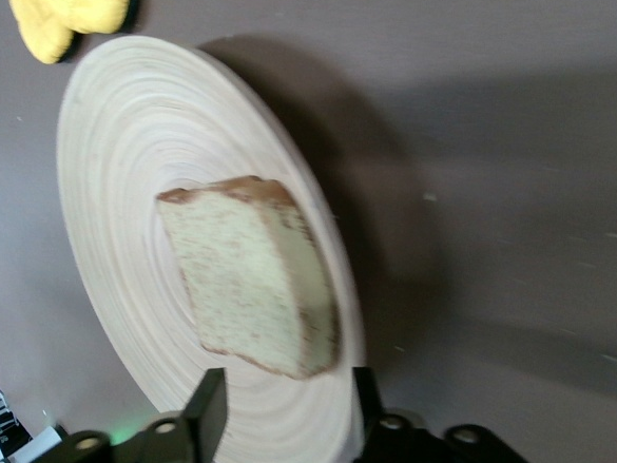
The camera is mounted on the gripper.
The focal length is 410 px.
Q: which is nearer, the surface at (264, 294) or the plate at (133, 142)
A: The surface at (264, 294) and the plate at (133, 142) differ in depth, and the closer of them is the surface at (264, 294).
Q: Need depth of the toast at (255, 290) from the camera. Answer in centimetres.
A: The distance from the camera to the toast at (255, 290) is 21.8 cm.
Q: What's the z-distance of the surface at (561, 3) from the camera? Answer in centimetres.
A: Measured from the camera, the surface at (561, 3) is 13.7 cm away.
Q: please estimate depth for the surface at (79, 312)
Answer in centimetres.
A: The z-distance from the camera to the surface at (79, 312) is 56.1 cm.
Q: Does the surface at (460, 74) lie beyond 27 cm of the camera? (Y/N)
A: N
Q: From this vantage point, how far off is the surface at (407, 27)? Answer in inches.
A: The surface at (407, 27) appears at a camera distance of 6.8 in.
